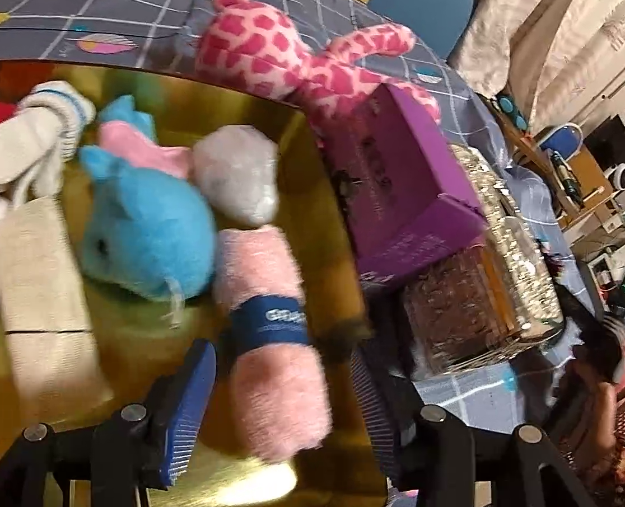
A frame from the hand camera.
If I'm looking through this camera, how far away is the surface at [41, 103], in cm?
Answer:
It's about 14.7 centimetres away.
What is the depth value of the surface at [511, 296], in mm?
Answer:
Approximately 181 millimetres.
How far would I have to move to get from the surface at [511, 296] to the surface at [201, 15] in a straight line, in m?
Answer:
About 0.470 metres.
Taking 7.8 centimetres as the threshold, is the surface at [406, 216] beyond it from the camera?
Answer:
Yes
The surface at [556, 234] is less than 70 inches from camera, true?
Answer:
Yes
